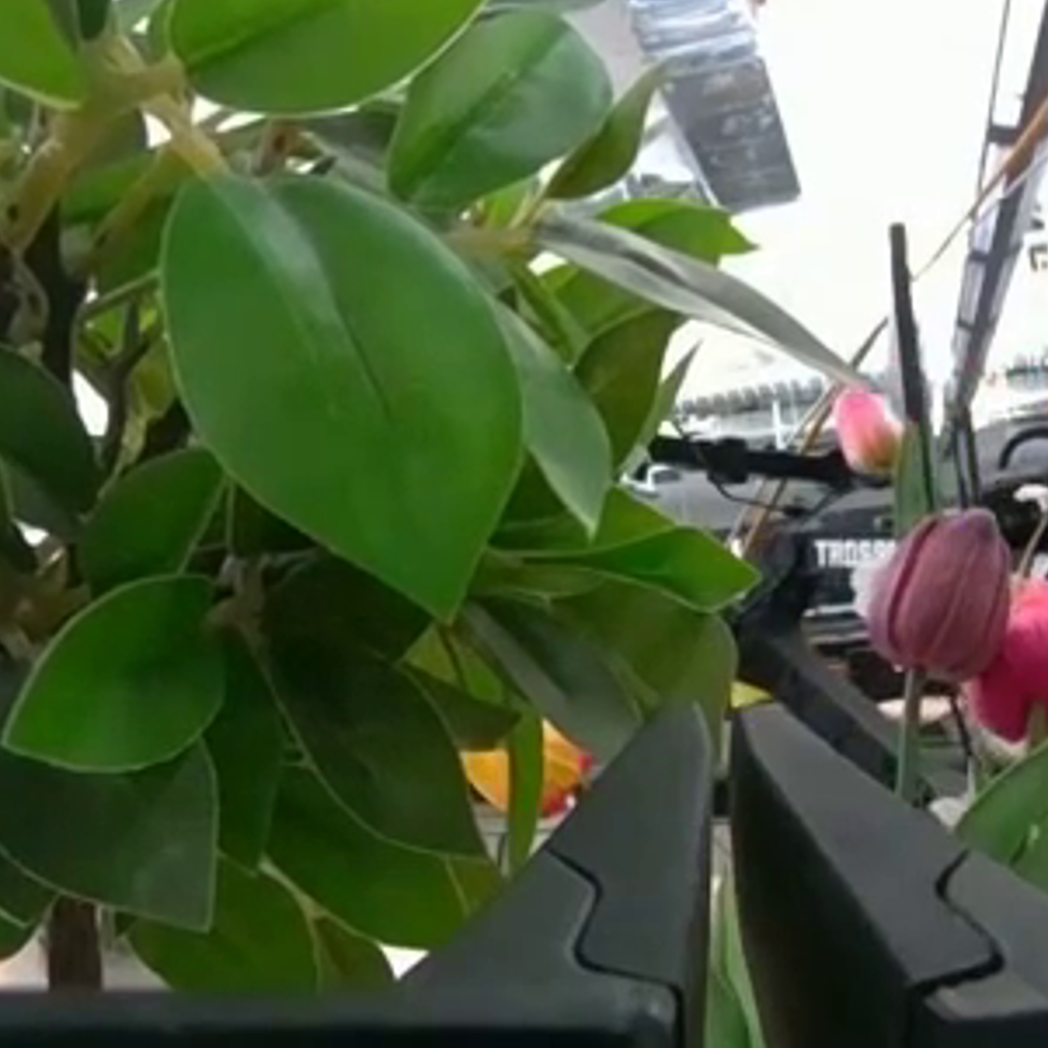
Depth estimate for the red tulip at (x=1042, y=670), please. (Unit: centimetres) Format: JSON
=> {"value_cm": 31.8}
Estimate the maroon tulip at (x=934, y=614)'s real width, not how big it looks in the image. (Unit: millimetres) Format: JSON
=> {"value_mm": 36}
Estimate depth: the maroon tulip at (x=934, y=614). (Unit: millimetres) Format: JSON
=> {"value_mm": 307}
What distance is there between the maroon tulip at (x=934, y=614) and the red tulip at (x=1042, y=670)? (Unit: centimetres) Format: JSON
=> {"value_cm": 3.9}
